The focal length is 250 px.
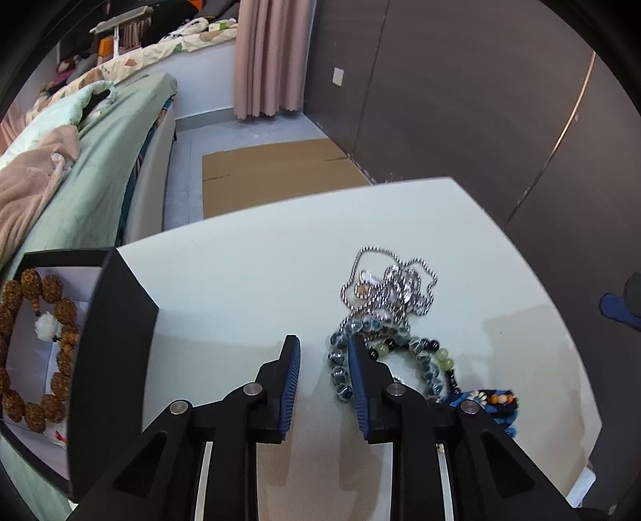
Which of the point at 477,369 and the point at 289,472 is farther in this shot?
the point at 477,369

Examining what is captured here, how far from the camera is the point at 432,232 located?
0.197m

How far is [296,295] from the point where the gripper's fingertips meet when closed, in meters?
0.035

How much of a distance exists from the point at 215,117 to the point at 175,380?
1.630 m

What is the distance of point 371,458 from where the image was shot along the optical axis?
0.331 feet

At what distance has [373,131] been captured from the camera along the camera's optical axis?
2.800ft

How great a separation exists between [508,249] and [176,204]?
987 millimetres

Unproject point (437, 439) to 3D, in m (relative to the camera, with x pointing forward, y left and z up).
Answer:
(0.063, -0.039, -0.054)

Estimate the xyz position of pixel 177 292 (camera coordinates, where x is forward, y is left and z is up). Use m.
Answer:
(0.139, 0.093, -0.009)

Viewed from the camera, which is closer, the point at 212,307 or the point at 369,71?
the point at 212,307

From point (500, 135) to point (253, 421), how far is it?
27.16 inches

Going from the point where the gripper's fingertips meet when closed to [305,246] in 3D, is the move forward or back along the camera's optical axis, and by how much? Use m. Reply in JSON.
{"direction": "forward", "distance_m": 0.041}

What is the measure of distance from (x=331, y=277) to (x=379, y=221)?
7.2cm

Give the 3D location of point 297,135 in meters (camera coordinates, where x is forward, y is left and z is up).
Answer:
(1.181, 0.134, 0.781)

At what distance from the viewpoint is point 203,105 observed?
110.6cm

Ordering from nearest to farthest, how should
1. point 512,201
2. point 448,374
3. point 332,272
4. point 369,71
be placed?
point 448,374, point 332,272, point 512,201, point 369,71

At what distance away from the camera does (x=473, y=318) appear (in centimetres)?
15.5

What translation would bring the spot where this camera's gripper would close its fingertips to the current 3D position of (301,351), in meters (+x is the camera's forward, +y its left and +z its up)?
(0.000, 0.011, -0.005)

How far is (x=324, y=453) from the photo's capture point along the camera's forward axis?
0.331 feet

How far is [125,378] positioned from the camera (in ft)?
0.275

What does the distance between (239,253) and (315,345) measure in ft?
0.265

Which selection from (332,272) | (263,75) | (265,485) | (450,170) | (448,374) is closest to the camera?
(265,485)

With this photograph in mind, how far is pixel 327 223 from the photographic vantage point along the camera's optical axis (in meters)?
0.186

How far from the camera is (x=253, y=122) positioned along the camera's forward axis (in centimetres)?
126.3

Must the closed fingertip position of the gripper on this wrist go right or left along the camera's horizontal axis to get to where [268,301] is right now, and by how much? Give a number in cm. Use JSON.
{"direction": "left", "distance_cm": 3.2}

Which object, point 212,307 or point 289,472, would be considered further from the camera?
point 212,307

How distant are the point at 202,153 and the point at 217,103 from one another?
18.93 inches
